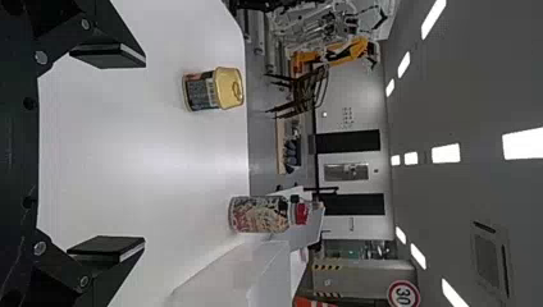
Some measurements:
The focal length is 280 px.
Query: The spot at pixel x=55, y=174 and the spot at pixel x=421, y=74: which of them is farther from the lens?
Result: The spot at pixel x=421, y=74
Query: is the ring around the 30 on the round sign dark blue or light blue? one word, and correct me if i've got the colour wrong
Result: red
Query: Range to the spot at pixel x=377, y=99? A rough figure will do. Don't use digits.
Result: Nine hundred thirty-eight centimetres
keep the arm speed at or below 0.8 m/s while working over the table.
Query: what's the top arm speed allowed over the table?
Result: 0.8 m/s
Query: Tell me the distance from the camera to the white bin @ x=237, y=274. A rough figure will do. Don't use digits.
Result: Thirty-five centimetres
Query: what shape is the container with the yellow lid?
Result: it's a short cylinder.
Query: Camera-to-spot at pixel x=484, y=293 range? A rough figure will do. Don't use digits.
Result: Three hundred sixty-three centimetres
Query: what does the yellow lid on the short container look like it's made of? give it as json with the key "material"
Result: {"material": "plastic"}
